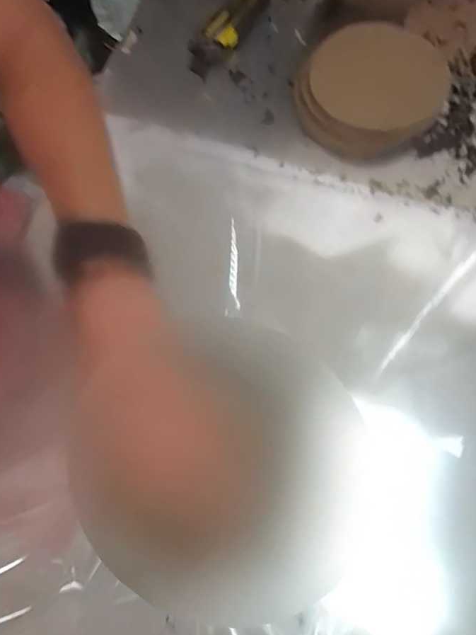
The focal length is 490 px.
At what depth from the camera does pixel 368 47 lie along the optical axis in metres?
0.511

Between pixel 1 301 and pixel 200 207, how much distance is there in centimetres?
21.5

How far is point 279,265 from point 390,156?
0.520ft

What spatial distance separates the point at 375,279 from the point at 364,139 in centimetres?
14.2

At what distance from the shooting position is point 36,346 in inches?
15.90

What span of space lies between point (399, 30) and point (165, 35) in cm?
25.3

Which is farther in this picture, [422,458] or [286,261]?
[286,261]

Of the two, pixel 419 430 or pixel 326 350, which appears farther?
pixel 326 350

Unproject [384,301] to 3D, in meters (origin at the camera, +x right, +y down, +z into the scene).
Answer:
(0.144, -0.015, 0.477)

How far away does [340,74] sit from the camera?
20.56 inches

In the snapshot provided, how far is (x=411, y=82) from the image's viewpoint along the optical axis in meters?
0.505

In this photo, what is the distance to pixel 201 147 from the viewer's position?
501 millimetres

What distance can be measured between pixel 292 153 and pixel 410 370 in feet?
0.801

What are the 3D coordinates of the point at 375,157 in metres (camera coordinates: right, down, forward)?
(0.140, -0.163, 0.495)

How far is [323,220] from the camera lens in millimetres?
487

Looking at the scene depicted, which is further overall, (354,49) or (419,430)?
(354,49)

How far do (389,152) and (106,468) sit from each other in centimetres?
40.2

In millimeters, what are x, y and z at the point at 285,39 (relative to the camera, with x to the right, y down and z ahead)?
(54, -317, 553)

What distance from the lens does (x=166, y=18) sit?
0.557 meters

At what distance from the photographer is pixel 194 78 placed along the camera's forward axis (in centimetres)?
53.4

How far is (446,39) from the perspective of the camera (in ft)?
1.769
